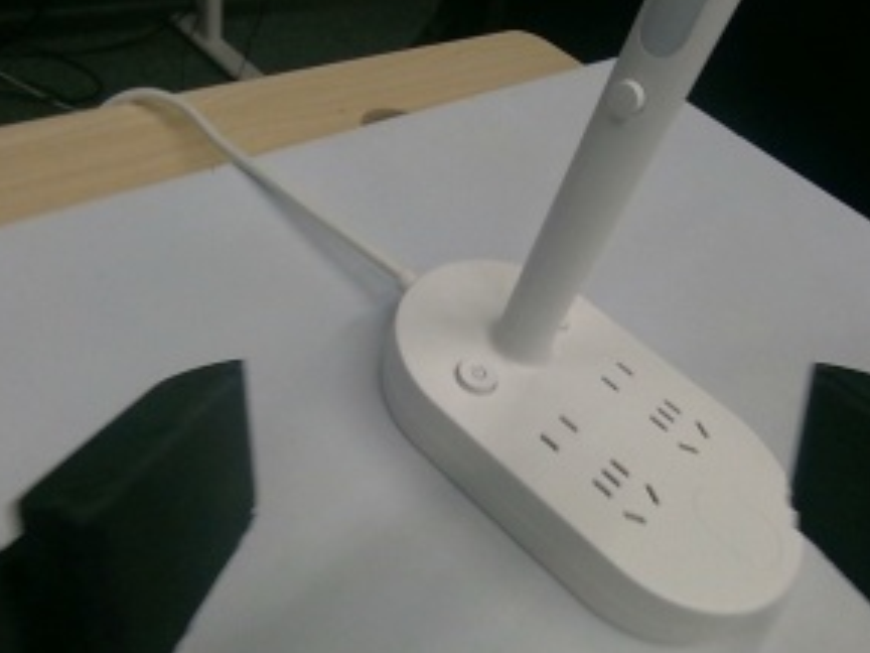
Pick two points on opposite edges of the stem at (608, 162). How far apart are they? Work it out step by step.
Physical span ≈ 2.1 cm
Edges: (577, 146), (638, 179)
Span in pixels = √((638 - 577)² + (179 - 146)²) = 69 px
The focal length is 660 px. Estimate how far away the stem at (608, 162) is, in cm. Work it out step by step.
Distance = focal length × physical span / span in pixels = 660 × 2.1 / 69 = 20.1 cm
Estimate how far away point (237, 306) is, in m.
0.28
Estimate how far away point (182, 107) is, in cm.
37.2
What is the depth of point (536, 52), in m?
0.57
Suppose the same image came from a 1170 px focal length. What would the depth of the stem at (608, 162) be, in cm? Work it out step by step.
Distance = focal length × physical span / span in pixels = 1170 × 2.1 / 69 = 35.6 cm
